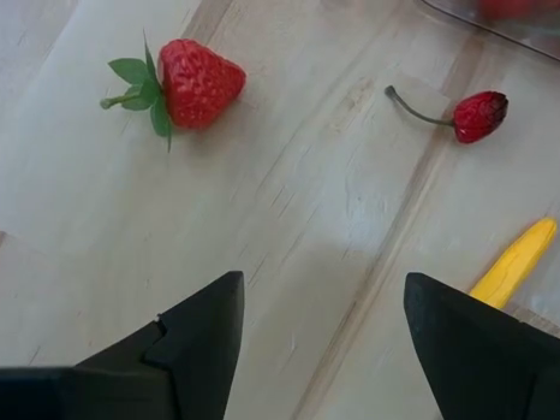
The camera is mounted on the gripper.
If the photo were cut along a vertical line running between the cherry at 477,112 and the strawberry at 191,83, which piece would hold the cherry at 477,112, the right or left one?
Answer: right
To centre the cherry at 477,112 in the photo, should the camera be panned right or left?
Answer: right
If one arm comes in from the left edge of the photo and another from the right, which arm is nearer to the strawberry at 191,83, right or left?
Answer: left
